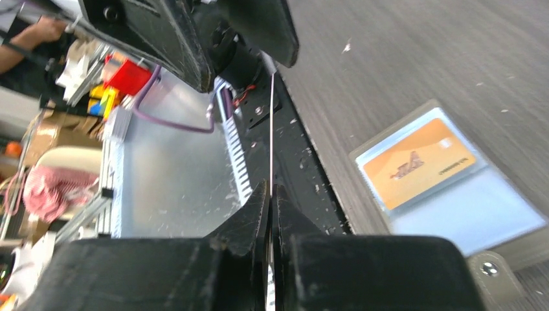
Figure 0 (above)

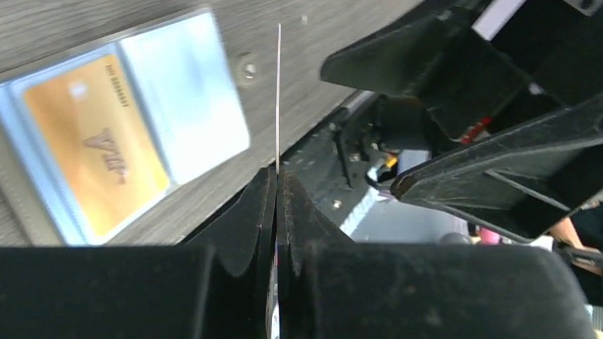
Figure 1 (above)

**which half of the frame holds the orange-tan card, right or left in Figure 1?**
left

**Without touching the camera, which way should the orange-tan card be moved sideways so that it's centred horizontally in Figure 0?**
left

